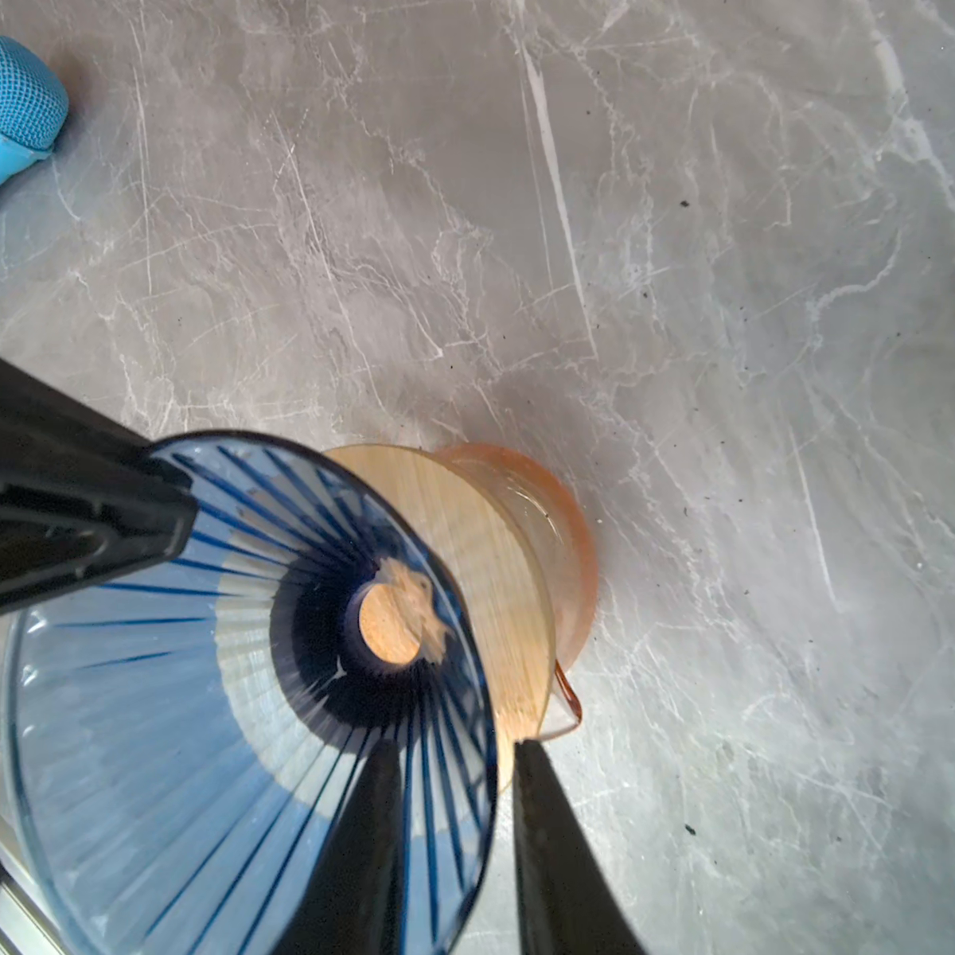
Input: If I want to set a napkin beside the filter seen at <192, 767> on the side away from the blue microphone seen at <1, 101>, which side of the filter seen at <192, 767> is that in the image, left or right?
Output: right
Input: Is `depth(the blue microphone seen at <1, 101>) - depth(the filter seen at <192, 767>)` positive or negative?
Output: positive
Input: Suppose the picture is rotated 270 degrees clockwise. Is the filter seen at <192, 767> then in the bottom or top half?
Output: bottom
